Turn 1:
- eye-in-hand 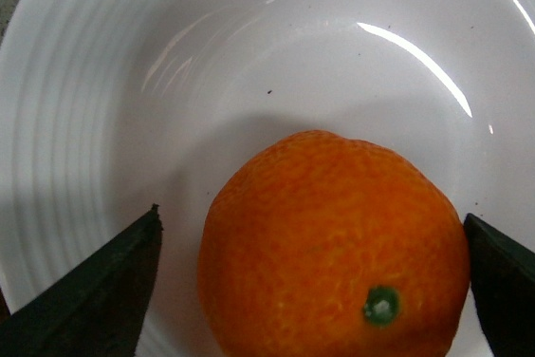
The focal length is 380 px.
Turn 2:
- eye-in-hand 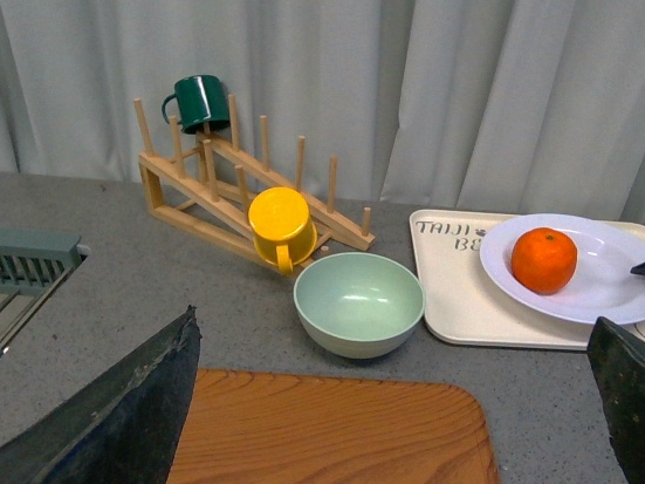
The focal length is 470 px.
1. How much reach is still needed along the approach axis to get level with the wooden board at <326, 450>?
about 16.9 centimeters
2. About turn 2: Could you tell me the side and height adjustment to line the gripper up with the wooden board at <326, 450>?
left: 2.7 centimeters, down: 27.1 centimeters
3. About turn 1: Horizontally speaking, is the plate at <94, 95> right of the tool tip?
no
